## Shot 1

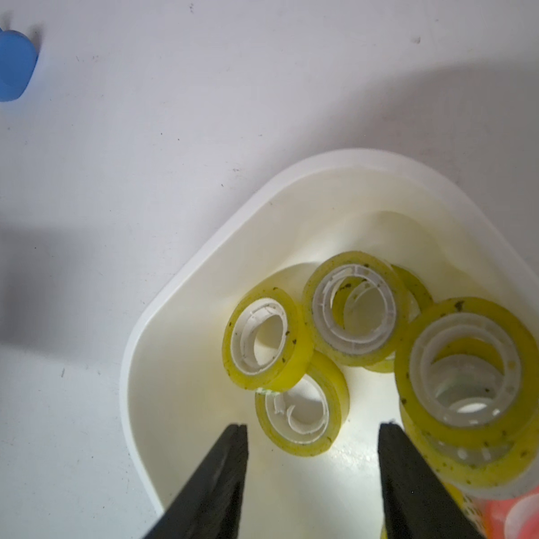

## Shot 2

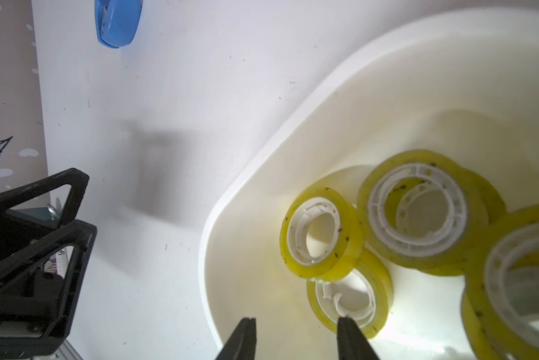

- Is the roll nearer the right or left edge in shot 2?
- Right.
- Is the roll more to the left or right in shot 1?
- Right.
